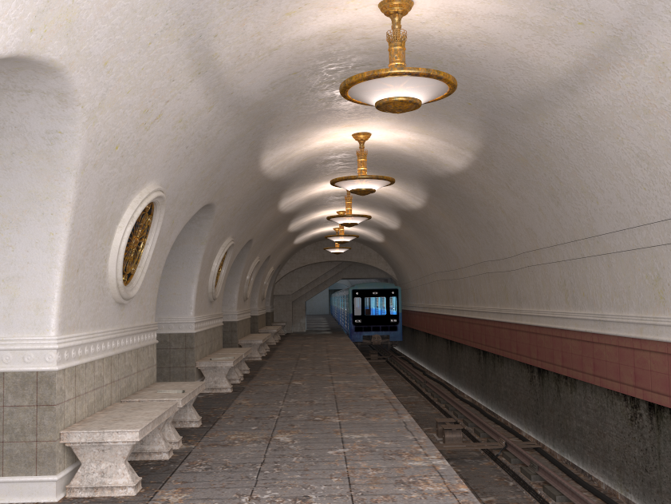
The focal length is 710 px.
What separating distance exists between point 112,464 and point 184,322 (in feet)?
19.5

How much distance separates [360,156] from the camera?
10894mm

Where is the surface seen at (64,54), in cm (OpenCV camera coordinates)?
(-156, -113, 407)

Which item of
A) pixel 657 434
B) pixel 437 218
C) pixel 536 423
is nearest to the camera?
pixel 657 434

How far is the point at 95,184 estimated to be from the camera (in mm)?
5560

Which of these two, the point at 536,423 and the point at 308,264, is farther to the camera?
the point at 308,264

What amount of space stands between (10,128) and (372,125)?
6357 millimetres

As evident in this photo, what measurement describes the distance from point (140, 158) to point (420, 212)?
1107cm

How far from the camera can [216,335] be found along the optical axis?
1381 centimetres

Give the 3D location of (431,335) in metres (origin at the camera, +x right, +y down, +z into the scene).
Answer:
(3.14, 2.73, 23.22)

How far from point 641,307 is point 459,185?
16.7 ft

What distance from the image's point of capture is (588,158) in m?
7.72

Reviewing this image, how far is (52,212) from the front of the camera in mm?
5280

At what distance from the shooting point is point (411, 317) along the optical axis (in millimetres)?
27383

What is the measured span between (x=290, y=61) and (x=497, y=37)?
78.5 inches

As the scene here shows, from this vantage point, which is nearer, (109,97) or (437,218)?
(109,97)

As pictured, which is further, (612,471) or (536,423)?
(536,423)

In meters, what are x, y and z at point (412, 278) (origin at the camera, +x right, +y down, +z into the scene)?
(2.78, 0.95, 25.63)

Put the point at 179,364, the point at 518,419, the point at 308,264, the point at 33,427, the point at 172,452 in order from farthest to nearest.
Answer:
the point at 308,264 → the point at 518,419 → the point at 179,364 → the point at 172,452 → the point at 33,427

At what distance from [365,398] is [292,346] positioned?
12.1 meters

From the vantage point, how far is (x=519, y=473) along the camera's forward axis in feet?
32.7

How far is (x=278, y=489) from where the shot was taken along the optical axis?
5.52m

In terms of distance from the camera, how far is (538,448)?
11.2 m
